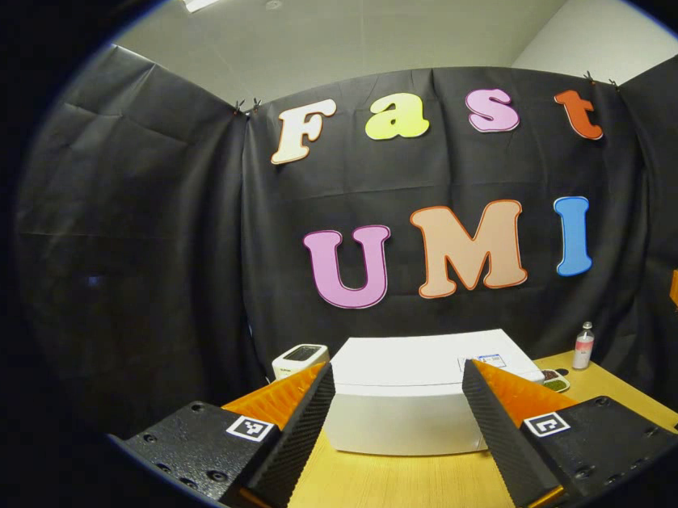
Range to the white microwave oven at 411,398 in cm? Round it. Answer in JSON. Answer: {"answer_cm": 33}
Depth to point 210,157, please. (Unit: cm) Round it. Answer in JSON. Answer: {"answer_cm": 82}
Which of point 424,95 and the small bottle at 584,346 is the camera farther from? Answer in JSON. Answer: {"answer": "point 424,95"}
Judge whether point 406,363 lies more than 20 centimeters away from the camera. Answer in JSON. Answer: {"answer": true}
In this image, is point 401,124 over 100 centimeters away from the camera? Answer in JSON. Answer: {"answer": false}
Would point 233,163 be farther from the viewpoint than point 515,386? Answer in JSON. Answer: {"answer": true}
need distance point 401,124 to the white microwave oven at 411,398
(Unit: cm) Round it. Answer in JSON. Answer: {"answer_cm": 88}
